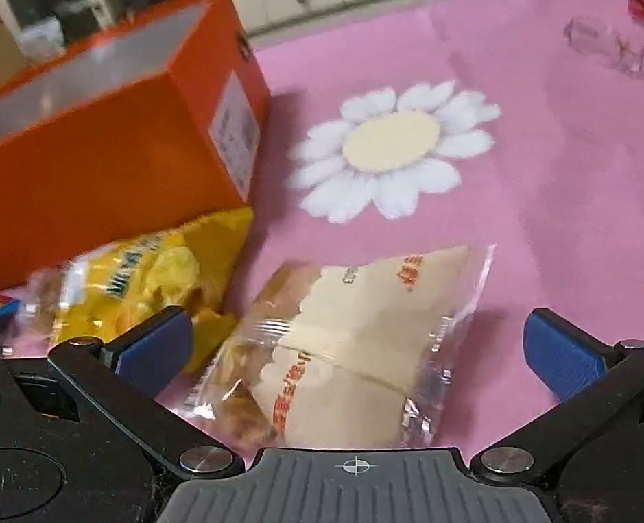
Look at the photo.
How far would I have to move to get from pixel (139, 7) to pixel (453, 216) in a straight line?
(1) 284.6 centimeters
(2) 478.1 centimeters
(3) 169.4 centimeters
(3)
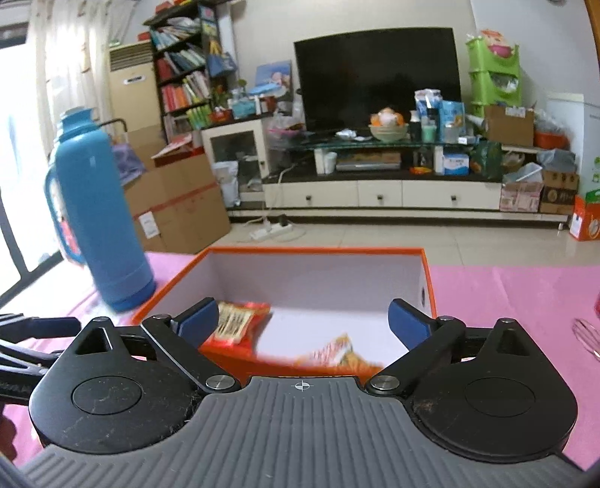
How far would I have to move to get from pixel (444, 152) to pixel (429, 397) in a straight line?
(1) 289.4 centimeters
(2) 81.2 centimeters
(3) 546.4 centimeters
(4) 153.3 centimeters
(4)
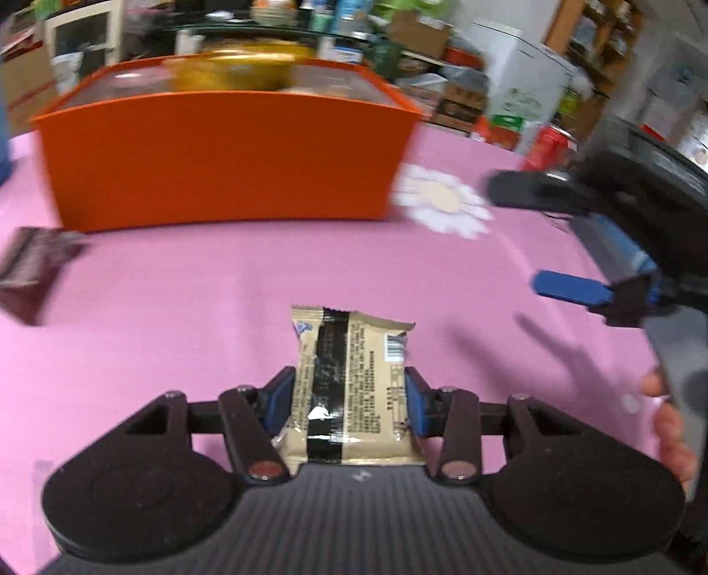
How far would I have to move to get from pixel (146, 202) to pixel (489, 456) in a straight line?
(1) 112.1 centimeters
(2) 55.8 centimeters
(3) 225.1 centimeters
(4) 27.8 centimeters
(4)
